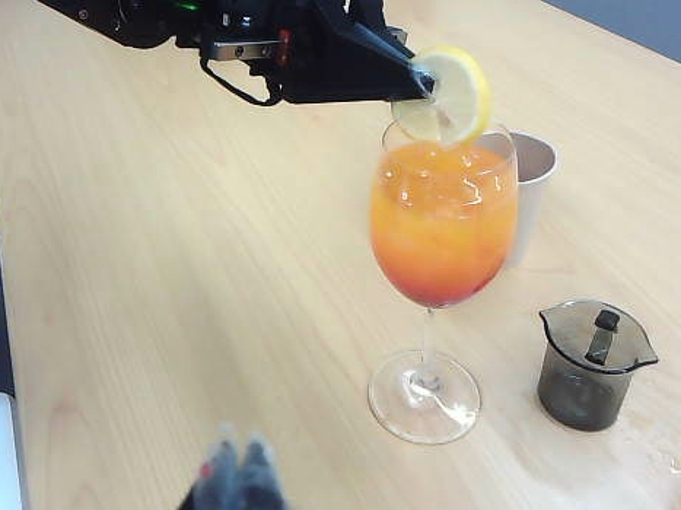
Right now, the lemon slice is 0.26 metres from the gripper tips.
